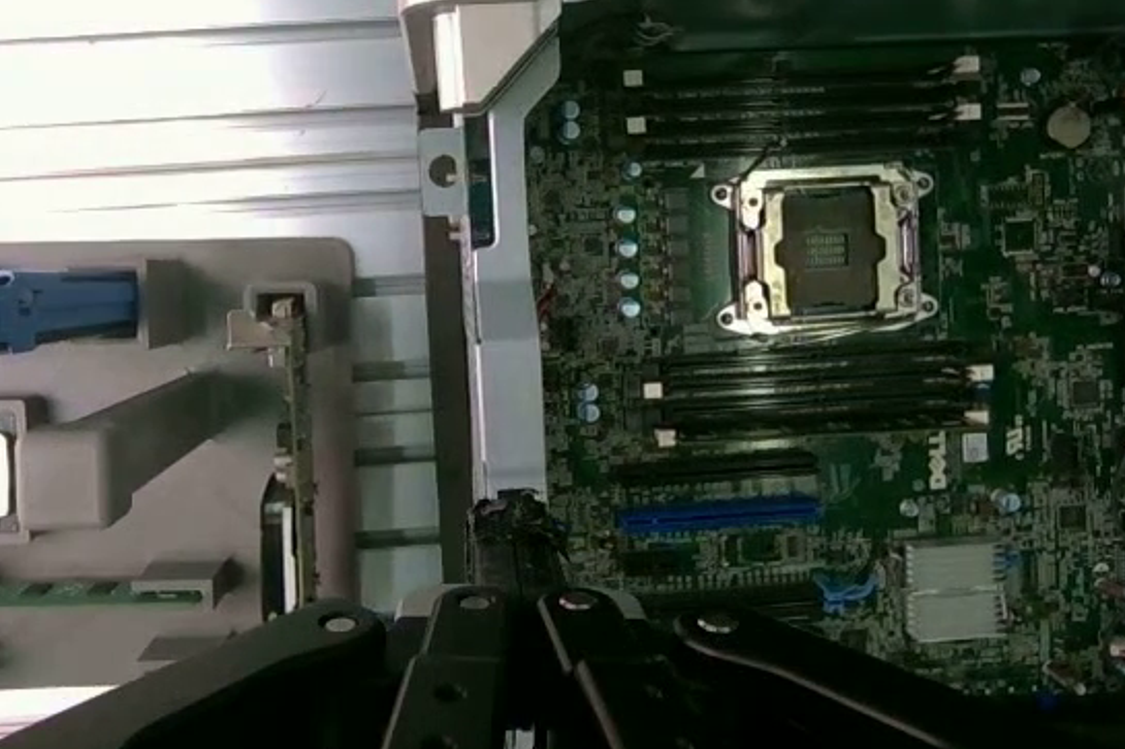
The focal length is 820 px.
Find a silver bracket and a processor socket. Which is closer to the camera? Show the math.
Silver bracket: pixel (444, 197), depth: about 22.6 cm
Processor socket: pixel (826, 238), depth: about 36.4 cm
Comparison: 22.6 < 36.4
Closer to the camera: silver bracket
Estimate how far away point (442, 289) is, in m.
0.363
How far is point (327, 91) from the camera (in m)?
0.376
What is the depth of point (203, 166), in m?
0.377
